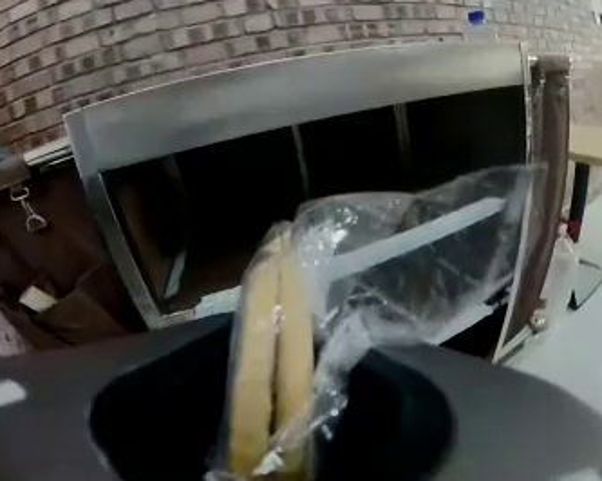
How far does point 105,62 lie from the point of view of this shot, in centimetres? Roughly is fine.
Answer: Around 57 cm.
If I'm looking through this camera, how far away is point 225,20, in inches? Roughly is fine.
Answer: The camera is 24 in from point 225,20.
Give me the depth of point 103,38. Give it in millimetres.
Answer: Roughly 535 mm from the viewpoint.
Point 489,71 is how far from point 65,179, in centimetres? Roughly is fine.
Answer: Close to 66 cm.
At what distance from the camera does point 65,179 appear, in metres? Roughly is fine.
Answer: That's 0.28 m.
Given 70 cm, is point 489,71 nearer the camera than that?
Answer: Yep.
